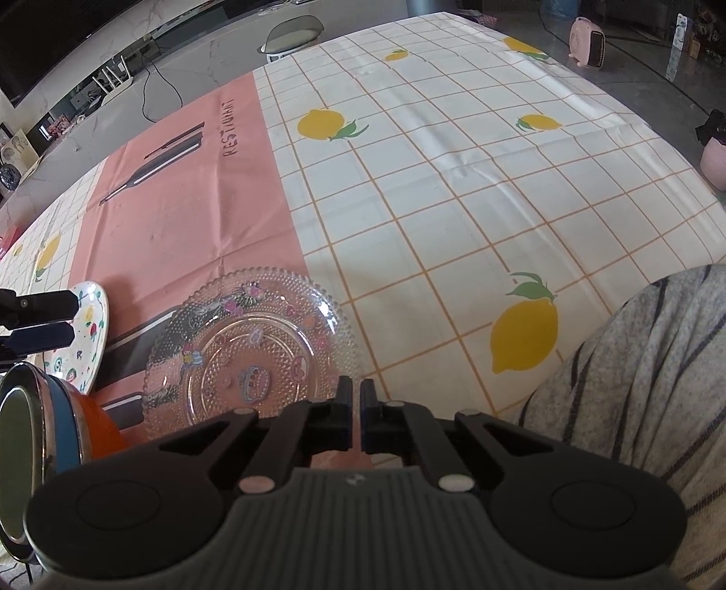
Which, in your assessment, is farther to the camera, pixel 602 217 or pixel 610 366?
pixel 602 217

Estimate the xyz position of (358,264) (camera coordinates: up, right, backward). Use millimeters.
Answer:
(27, 0, -223)

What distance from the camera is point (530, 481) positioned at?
0.055 m

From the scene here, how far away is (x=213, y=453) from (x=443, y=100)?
1.183 ft

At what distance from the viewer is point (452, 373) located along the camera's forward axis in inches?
7.06

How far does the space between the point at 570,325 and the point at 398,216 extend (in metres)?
0.138

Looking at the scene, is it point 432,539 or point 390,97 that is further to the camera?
point 390,97

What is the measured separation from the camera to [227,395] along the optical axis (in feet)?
0.570

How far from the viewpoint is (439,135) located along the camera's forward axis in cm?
27.2

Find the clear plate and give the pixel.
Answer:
(254,354)

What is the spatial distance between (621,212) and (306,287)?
0.246 meters

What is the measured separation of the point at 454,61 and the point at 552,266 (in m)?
0.326

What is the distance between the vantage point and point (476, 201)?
0.230 metres

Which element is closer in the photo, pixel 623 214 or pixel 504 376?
pixel 504 376

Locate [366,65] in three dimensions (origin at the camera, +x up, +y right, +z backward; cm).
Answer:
(31.6, 1.1, -36.8)

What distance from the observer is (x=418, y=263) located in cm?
21.5

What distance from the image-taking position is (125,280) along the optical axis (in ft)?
0.882

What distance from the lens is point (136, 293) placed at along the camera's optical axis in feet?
0.844
